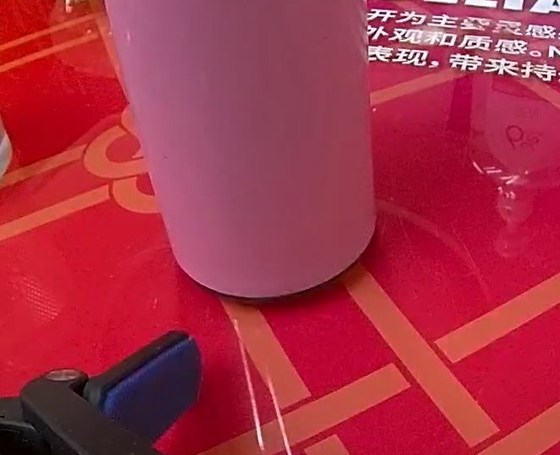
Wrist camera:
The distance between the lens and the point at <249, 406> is 158 mm.
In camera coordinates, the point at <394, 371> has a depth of 158 mm.
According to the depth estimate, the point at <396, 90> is 257 mm from the camera.
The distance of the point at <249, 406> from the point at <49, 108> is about 194 mm.
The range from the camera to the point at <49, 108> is 288 mm.
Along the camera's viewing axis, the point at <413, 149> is 226 mm out.
